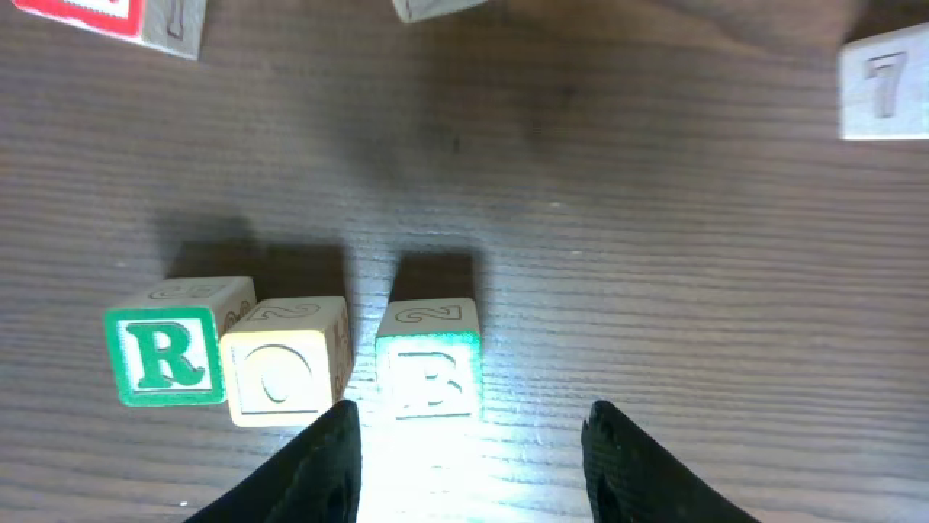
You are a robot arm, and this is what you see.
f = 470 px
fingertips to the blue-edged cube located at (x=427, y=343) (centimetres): 3.9
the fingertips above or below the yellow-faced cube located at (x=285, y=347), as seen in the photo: below
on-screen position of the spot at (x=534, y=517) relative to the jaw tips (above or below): below
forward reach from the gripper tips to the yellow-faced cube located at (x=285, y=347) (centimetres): 3.5
